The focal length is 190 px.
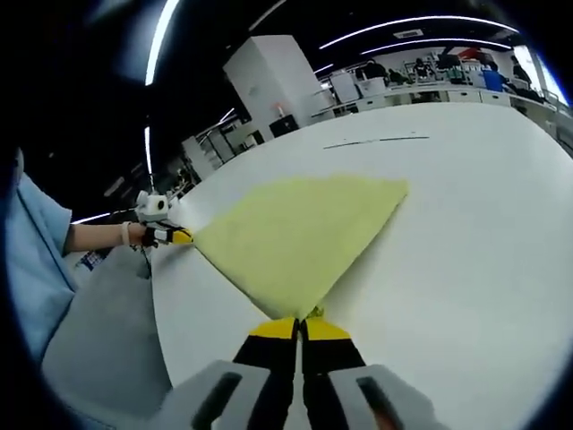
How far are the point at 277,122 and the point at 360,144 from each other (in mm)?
2561

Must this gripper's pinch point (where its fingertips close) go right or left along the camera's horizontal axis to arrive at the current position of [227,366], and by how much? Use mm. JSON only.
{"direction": "left", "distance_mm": 37}

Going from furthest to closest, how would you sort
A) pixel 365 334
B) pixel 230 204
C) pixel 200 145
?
pixel 200 145 → pixel 230 204 → pixel 365 334

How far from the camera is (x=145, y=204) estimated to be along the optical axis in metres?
0.345

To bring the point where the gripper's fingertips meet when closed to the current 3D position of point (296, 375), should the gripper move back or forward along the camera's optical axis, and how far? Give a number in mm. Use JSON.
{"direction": "back", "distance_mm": 32}

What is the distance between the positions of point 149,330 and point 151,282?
171 mm

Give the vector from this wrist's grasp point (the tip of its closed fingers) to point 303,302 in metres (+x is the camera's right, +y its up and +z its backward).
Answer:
(-0.007, 0.000, -0.011)

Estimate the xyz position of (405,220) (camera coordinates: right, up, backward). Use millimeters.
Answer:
(105, 9, -163)

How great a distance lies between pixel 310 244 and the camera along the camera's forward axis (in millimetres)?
190

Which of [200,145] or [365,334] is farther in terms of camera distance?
[200,145]

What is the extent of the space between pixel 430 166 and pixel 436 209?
0.105m

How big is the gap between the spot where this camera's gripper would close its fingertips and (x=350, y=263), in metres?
0.047

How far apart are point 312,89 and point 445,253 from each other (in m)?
3.399

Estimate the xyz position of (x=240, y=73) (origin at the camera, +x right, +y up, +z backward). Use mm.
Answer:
(-970, 2687, -2280)

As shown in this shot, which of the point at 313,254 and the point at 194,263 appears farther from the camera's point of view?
the point at 194,263

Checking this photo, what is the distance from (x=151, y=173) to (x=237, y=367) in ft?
21.317

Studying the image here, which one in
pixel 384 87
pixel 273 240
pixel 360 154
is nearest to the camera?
pixel 273 240

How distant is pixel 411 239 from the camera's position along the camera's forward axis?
0.470 ft

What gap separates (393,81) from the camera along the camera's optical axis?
10.980 feet

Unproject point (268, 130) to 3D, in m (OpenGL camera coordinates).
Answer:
(-0.503, 1.733, -2.922)

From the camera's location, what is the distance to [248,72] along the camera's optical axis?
7.244ft

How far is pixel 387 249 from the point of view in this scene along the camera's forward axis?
14.9 cm

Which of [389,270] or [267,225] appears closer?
[389,270]

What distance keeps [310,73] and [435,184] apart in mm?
3504

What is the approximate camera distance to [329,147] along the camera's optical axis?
0.485m

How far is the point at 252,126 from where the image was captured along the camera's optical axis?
3129 mm

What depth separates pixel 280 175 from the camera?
0.459 m
